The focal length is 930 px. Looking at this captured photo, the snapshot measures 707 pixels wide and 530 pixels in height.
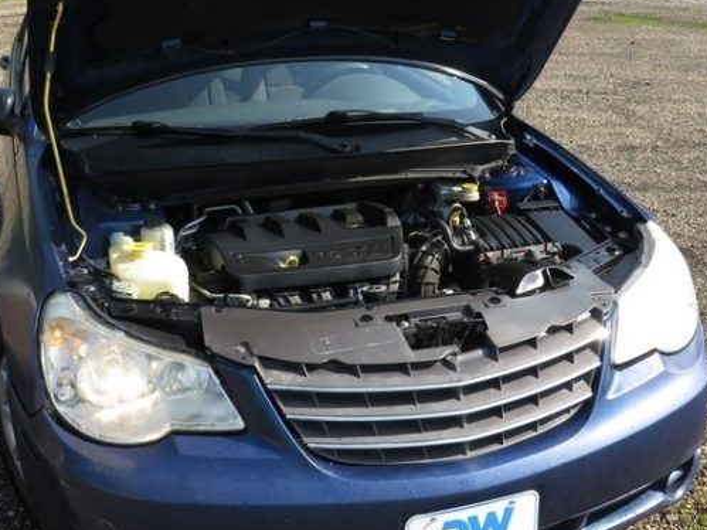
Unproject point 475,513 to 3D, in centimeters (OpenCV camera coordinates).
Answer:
(27, 54, 205)

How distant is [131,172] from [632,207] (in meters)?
1.57

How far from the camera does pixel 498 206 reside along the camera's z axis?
3144mm

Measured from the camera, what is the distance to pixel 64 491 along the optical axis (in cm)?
206

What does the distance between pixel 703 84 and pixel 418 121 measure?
21.6ft

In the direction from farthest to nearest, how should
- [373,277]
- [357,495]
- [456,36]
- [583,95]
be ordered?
[583,95] → [456,36] → [373,277] → [357,495]

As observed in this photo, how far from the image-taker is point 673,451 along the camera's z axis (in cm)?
231

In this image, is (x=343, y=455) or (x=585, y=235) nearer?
(x=343, y=455)

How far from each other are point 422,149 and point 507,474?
1347mm

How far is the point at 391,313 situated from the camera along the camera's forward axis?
233 cm

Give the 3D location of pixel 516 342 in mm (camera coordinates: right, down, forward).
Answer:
(391, 184, 2234)

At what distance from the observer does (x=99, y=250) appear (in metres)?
2.67

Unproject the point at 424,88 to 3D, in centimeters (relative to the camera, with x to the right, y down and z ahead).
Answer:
(26, -65, 339)

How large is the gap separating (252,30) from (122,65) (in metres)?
0.46

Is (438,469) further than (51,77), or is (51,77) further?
(51,77)

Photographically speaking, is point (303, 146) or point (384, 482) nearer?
point (384, 482)

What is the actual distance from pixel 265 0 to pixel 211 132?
1.66 ft

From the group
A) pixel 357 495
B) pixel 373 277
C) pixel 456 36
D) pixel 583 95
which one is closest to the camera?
pixel 357 495

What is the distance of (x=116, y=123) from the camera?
3074 millimetres

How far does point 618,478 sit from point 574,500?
0.43ft

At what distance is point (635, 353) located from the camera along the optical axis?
235 centimetres

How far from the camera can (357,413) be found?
2.07 m

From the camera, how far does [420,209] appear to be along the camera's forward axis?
3.15 m
